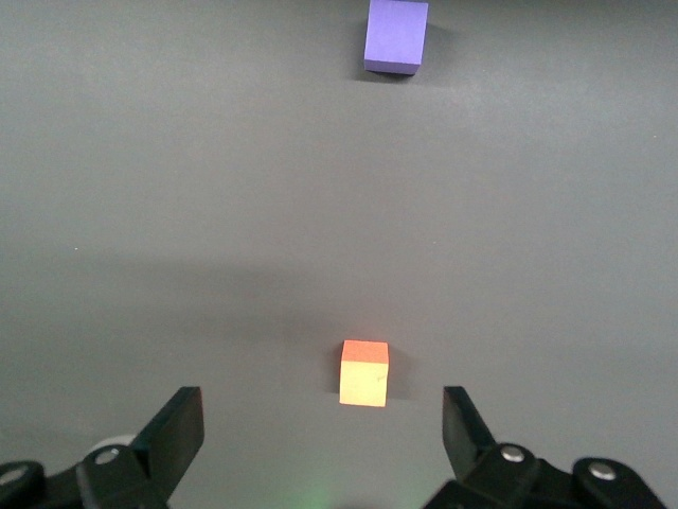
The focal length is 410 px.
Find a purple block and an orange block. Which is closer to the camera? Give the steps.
Purple block: pixel (396, 37), depth ~ 43.4 cm
Orange block: pixel (364, 373), depth ~ 52.2 cm
Depths: 43.4 < 52.2
Closer: purple block
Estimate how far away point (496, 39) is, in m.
0.48
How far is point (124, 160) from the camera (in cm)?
54.1
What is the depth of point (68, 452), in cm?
65.1
